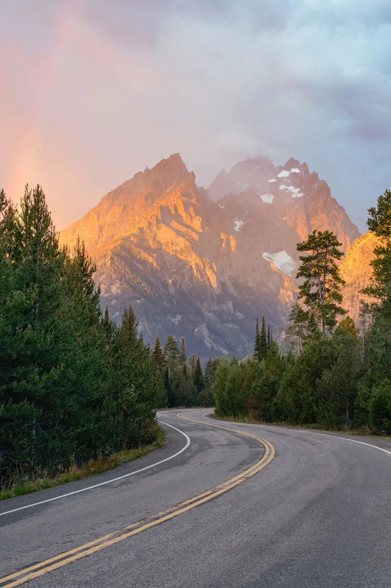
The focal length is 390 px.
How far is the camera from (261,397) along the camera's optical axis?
42998 millimetres

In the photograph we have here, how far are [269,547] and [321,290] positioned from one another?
107 feet

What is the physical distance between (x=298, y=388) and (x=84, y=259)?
19994 millimetres

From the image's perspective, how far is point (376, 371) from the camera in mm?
25104

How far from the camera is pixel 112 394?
2007 centimetres

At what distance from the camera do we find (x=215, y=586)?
424 centimetres

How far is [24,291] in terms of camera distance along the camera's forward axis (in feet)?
45.9

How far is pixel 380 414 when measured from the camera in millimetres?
23289

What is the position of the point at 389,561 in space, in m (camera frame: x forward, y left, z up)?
(4.89, -2.38, -3.28)

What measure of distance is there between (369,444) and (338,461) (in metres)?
6.47

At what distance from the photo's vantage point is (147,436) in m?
22.1

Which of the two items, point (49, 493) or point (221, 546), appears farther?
point (49, 493)

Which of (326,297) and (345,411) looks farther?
(326,297)

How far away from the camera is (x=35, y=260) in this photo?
15743 mm

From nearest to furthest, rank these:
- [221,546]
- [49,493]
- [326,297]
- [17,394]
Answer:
[221,546], [49,493], [17,394], [326,297]

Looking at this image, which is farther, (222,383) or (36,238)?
(222,383)

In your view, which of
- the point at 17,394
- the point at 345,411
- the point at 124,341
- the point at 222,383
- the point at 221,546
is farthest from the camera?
the point at 222,383

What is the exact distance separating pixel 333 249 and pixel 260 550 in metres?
34.4

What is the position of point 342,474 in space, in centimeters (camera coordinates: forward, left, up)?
(1058, -390, -480)

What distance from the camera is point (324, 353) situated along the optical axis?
31123 mm

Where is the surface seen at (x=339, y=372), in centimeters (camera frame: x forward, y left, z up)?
(2783, -1011, -550)

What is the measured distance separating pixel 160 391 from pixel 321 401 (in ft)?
39.9

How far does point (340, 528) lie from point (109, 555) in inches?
138
